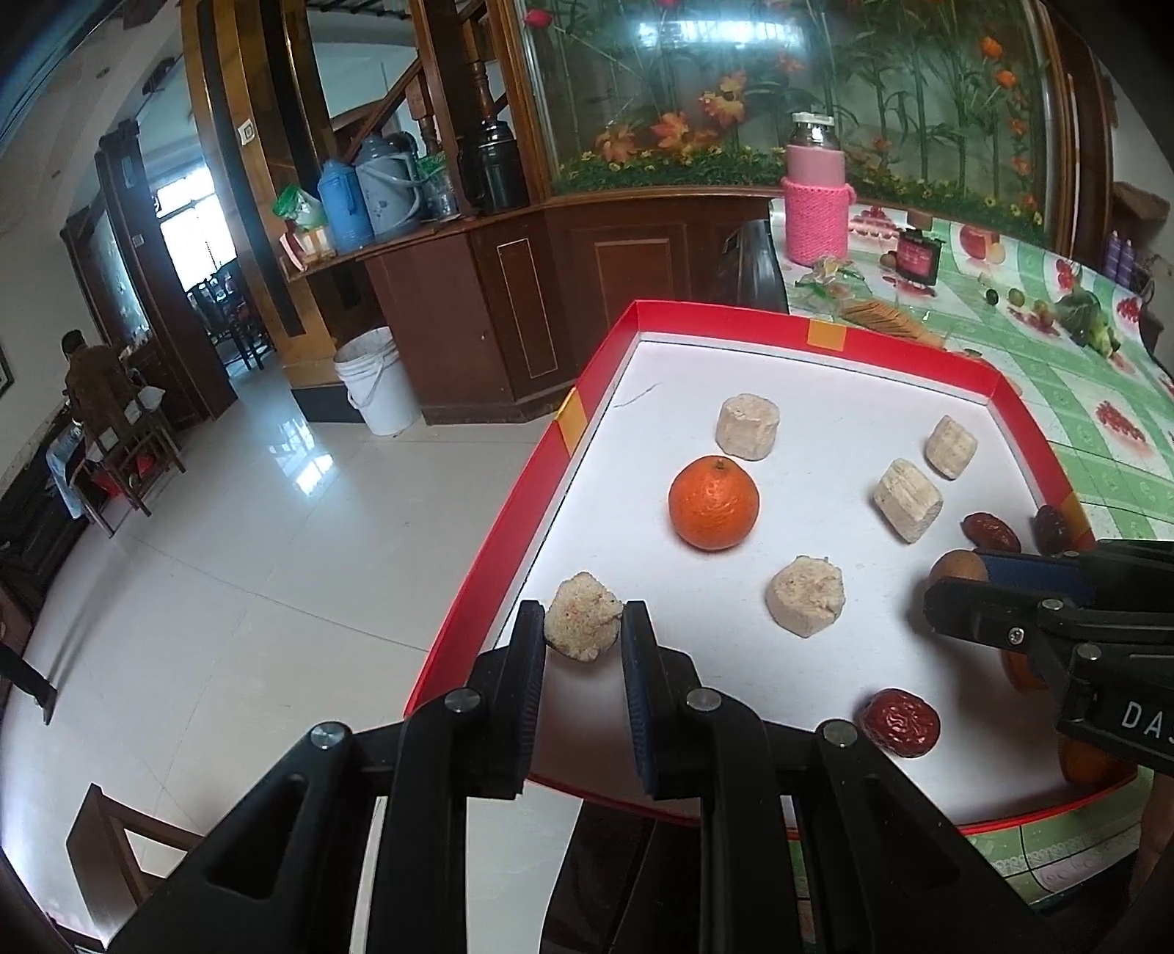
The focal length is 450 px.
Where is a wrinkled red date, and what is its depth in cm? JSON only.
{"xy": [902, 723], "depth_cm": 9.2}
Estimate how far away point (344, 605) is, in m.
1.134
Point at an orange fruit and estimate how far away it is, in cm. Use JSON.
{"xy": [711, 494], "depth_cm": 14.4}
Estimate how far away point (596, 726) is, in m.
0.122
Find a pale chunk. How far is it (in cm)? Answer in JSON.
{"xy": [907, 498], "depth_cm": 14.0}
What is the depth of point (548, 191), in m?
1.148
